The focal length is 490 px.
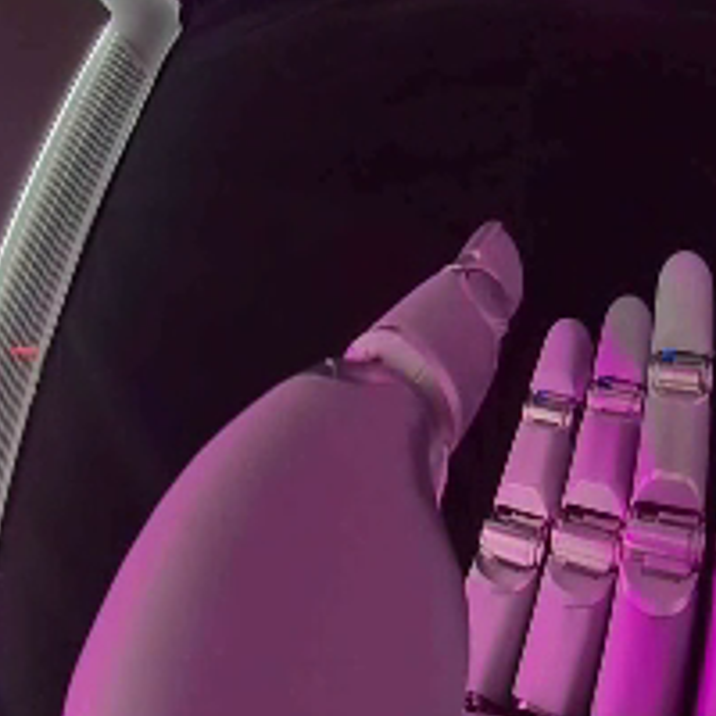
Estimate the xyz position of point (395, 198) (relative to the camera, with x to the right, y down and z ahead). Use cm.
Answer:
(5.3, -18.8, 69.9)

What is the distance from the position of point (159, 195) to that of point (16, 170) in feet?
1.469

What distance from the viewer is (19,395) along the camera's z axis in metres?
1.093

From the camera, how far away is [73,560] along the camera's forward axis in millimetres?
840

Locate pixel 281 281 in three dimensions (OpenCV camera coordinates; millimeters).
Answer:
(-122, -99, 767)

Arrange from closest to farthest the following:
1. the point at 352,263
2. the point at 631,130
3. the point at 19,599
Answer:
the point at 631,130, the point at 352,263, the point at 19,599

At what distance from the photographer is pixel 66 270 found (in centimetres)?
119.5

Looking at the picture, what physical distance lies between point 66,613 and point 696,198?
3.826 feet

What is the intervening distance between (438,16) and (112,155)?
0.987 meters

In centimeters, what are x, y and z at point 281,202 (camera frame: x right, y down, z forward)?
(-13.5, -21.8, 83.3)

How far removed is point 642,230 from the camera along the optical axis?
0.497 meters

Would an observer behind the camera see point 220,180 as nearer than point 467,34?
No

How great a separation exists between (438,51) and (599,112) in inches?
12.10

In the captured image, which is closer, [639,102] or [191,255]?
[639,102]

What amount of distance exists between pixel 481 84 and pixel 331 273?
330mm

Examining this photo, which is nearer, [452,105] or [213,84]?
[452,105]

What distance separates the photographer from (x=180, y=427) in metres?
0.782

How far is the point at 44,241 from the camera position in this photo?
115.3cm

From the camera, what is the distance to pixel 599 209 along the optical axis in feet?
1.751

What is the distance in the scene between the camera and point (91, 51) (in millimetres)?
1226

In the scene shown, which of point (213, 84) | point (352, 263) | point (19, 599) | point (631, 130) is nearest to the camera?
point (631, 130)

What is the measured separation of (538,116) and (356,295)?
1.075 feet

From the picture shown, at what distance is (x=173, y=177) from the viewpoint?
1.081 meters
